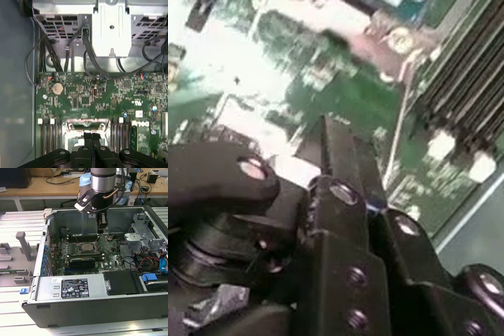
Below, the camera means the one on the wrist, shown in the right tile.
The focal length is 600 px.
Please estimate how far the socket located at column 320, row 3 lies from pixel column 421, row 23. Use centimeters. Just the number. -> 3.9
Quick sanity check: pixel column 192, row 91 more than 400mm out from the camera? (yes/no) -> No
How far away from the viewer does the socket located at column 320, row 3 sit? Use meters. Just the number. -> 0.220
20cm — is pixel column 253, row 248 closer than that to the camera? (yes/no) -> Yes
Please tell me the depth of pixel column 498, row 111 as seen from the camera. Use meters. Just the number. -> 0.250
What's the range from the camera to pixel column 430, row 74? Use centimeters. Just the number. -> 24.2
